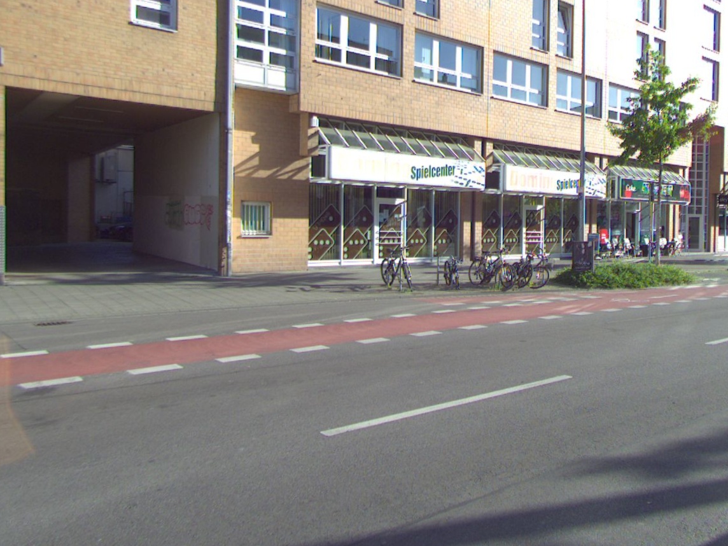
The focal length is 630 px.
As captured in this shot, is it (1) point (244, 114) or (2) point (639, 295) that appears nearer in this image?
(2) point (639, 295)

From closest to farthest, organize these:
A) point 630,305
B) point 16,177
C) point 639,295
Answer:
point 630,305
point 639,295
point 16,177

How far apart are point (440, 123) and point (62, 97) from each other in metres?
11.7

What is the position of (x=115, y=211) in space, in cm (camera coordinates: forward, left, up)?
(3803, 1429, 348)

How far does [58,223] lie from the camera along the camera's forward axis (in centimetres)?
3074

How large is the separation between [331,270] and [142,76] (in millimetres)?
7324

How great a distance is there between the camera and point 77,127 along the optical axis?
22.6m

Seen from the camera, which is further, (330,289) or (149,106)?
(149,106)

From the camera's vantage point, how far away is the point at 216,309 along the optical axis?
1241 centimetres

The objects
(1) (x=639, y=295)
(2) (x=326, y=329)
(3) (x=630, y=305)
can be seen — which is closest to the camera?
(2) (x=326, y=329)

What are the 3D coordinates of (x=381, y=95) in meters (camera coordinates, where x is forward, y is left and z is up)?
(20.44, -0.60, 5.59)

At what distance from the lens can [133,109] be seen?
18461 millimetres

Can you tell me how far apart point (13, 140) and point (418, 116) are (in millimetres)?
17371

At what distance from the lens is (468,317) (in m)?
11.0

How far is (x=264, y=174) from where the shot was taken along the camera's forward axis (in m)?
19.1

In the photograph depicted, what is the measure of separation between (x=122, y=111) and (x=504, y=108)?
44.0 feet

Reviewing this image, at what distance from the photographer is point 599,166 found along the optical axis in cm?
2748

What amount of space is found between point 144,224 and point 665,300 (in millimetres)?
17630

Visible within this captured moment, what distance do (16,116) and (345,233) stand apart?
10.6 meters

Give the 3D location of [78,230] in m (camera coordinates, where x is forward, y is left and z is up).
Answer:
(31.47, 13.48, 2.01)

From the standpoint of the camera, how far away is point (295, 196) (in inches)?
776

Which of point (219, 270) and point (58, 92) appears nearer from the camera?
point (58, 92)

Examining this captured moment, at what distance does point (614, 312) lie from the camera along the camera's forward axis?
11.6 metres
